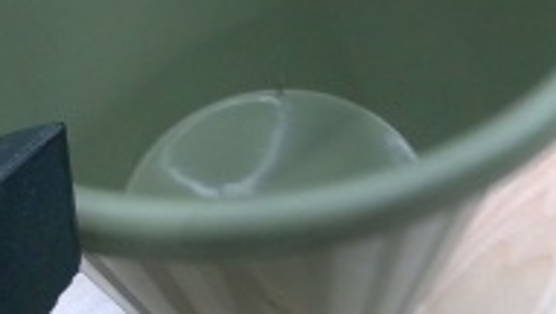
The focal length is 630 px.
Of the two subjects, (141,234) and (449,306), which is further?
(449,306)

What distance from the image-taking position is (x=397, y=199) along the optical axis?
0.120 m

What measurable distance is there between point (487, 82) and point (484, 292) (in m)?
0.111

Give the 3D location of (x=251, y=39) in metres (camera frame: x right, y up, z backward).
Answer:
(-0.013, 0.062, -0.330)

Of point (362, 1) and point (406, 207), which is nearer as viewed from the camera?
point (406, 207)

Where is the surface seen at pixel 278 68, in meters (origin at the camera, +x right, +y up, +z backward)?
(0.000, 0.049, -0.343)

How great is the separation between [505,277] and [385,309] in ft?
0.379

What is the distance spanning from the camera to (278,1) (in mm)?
315

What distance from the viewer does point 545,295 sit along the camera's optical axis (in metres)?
0.300

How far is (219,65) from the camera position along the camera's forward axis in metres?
0.337

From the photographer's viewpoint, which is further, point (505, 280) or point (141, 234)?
point (505, 280)

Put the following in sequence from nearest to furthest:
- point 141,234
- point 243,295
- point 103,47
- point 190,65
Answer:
point 141,234 → point 243,295 → point 103,47 → point 190,65

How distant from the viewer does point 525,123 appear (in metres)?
0.124

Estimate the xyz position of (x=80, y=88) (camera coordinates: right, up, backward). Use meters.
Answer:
(-0.087, 0.031, -0.286)

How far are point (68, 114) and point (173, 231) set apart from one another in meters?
0.178

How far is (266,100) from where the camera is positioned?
35.1 cm

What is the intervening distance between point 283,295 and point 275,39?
0.189 meters

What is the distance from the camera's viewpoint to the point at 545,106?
0.413 feet

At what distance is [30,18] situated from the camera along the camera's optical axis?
0.829 feet

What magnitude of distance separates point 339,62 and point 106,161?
0.127 metres

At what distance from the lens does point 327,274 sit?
6.21 inches

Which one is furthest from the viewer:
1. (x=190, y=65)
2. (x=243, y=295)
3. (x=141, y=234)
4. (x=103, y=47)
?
(x=190, y=65)

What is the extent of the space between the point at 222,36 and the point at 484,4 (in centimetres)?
13.9
